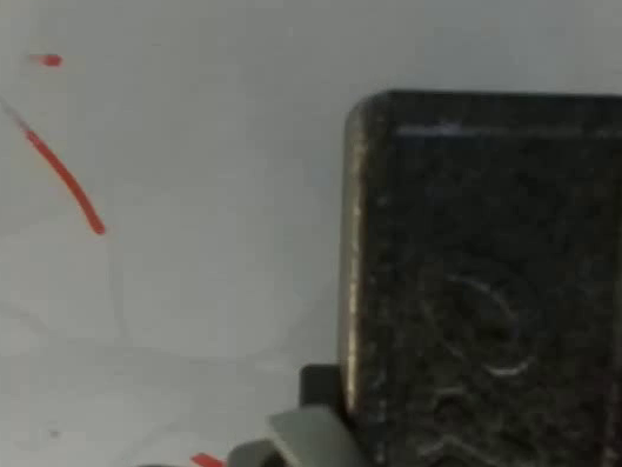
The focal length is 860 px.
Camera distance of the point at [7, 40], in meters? That's 0.230 m.
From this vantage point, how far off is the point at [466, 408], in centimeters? 13.9 cm from the camera.
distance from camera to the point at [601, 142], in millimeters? Maybe 136 mm.
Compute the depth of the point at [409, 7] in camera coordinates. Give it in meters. That's 0.225 m.
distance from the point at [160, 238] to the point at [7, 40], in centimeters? 6.8 cm or so.
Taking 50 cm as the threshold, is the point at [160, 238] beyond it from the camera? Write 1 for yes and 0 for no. 0
